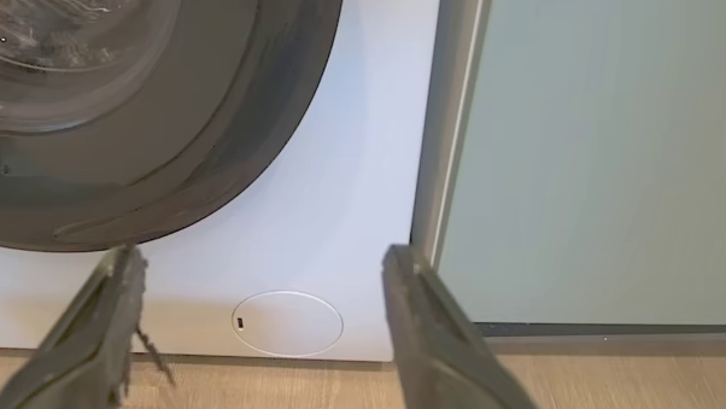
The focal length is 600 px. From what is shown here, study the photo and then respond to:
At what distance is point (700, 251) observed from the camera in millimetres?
586

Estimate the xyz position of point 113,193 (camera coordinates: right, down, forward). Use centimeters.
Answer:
(-18.9, -0.7, 42.8)

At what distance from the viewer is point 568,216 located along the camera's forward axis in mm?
543

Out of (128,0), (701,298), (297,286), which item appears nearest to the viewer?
(128,0)

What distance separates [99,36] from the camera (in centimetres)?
40.0

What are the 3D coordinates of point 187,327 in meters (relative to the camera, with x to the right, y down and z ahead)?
(-0.179, 0.126, 0.594)

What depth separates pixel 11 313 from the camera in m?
0.57

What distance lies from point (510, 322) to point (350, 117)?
1.027ft

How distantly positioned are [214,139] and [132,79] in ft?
0.24

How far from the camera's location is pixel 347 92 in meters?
0.43

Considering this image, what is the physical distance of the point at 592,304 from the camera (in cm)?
62.6

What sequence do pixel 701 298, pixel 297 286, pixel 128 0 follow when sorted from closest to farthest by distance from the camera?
1. pixel 128 0
2. pixel 297 286
3. pixel 701 298

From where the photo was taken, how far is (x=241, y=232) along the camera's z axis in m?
0.51

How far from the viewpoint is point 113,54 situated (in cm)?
40.1

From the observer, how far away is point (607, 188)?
1.725 ft

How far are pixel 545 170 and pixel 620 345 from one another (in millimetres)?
319

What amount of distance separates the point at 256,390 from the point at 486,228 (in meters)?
0.30

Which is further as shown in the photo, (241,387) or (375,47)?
(241,387)

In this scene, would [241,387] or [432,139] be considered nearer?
[432,139]

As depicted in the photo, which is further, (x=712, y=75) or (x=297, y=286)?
(x=297, y=286)

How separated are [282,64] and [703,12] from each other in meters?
0.29

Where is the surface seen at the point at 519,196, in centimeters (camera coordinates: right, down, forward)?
(12.6, -0.8, 52.3)

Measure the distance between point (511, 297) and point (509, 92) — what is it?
23.3 centimetres
